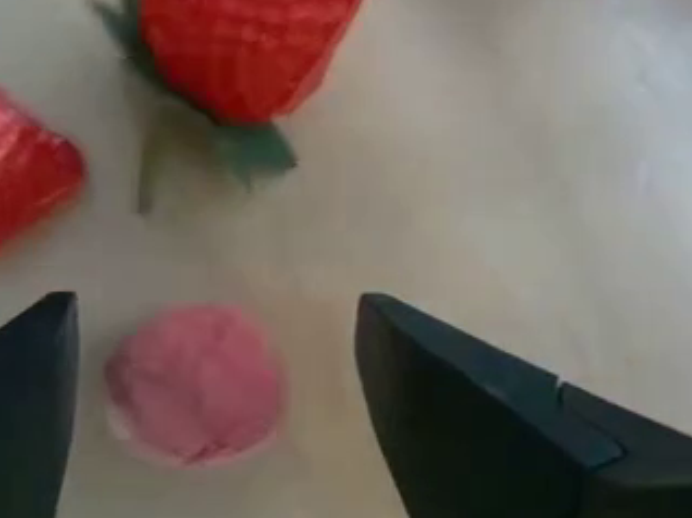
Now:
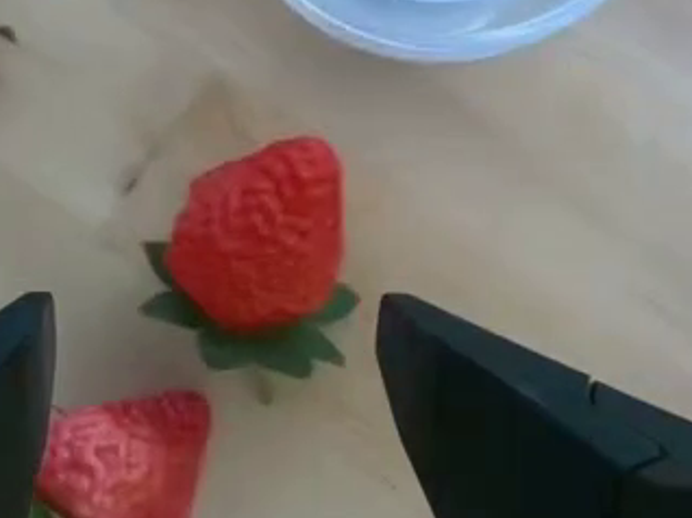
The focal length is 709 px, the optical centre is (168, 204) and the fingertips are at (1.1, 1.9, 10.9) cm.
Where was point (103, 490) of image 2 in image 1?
out of view
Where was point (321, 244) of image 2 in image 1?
[321, 37]
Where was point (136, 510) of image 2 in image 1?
out of view
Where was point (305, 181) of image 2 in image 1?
out of view
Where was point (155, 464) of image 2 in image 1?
[0, 147]
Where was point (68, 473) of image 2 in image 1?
out of view
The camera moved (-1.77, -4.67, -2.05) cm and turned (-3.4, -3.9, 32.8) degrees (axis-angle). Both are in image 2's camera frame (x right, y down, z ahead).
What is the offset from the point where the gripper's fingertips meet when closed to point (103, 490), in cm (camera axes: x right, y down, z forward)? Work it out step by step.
In image 1: out of view, so can't triangulate
Estimated depth ≈ 11.9 cm
Right of the camera = (x − centre x) × depth / focal length = (103 − 168) × 11.9 / 709 = -1.1 cm
Down from the camera = (y − centre y) × depth / focal length = (490 − 204) × 11.9 / 709 = 4.8 cm
Offset = (right, down, depth) − fingertips = (-1.1, 4.8, 11.9) − (1.1, 1.9, 10.9) = (-2.2, 2.9, 1.0) cm
Is that point where the fingertips would close? no
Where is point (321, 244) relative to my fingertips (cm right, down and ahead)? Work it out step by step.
In image 1: (321, 37)
Lens distortion: small
Without the rotation = (321, 37) rotated by (3.4, 3.9, -32.8) degrees = (242, -80)
Parallax in y = -80 − 244 = -324 px
Pixels from centre = -80 − 204 = -284 px
Depth = (focal length × move down − pixels from centre × move ahead) / parallax = (709 × (-4.67) − (-284) × (-2.05)) / (-324) = (-3311.03 − 582.2) / (-324) = -3893.23 / (-324) = 12.0 cm
Right of the camera = (x − centre x) × depth / focal length = (321 − 168) × 12.0 / 709 = 2.6 cm
Down from the camera = (y − centre y) × depth / focal length = (244 − 204) × 12.0 / 709 = 0.7 cm
Offset = (right, down, depth) − fingertips = (2.6, 0.7, 12.0) − (1.1, 1.9, 10.9) = (1.5, -1.2, 1.1) cm
Is that point where the fingertips would close? maybe
